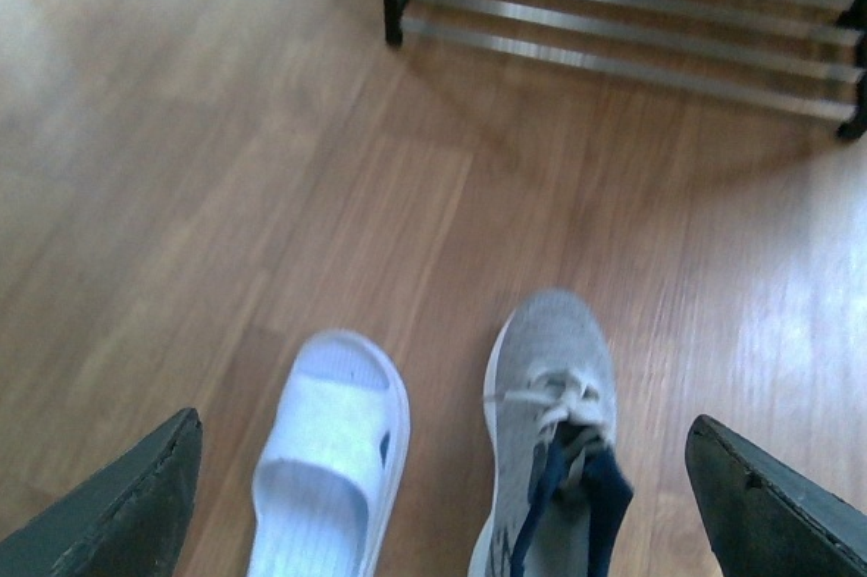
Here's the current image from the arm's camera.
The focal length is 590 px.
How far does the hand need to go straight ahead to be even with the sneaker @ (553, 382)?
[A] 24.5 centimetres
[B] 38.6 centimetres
A

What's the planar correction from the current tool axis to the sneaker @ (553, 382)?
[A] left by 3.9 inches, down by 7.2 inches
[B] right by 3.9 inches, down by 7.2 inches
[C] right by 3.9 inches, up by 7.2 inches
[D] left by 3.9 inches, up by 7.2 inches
B

